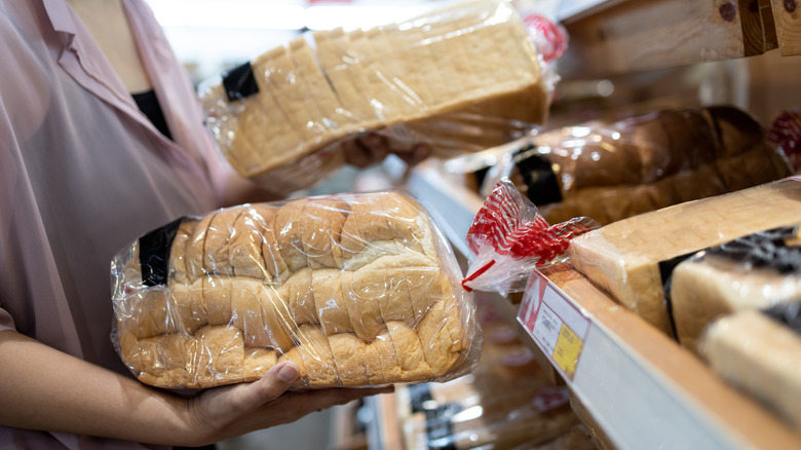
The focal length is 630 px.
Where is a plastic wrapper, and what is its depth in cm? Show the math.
Position in the image: (296, 296)
Endpoints: (114, 299), (471, 296)
Span in the image = sqrt((471 - 114)^2 + (299 - 296)^2) = 357 px
True span: about 25.0 cm
Distance from the camera = focal length * true span / span in the image = 630 * 25.0 / 357 = 44.1 cm
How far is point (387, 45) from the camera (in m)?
0.590
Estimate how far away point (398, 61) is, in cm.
58.9
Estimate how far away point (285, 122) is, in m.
0.609
